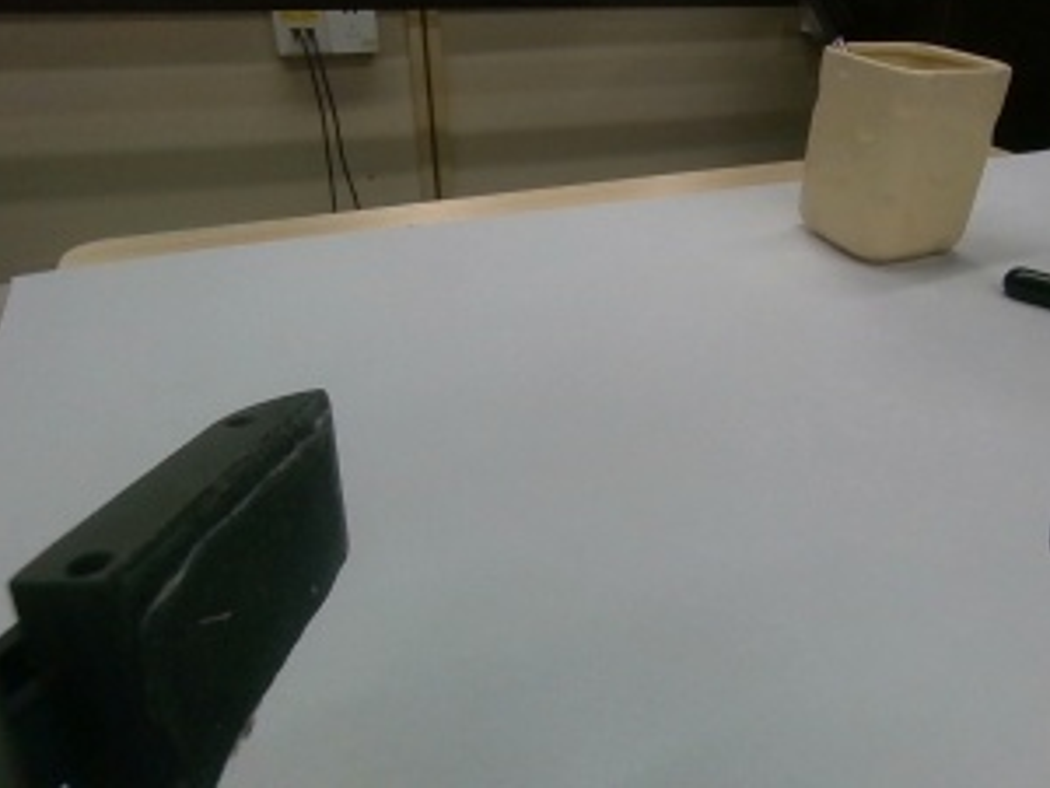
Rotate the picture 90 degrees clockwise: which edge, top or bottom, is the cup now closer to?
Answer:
Bottom.
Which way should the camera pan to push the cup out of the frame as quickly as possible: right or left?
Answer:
Left.
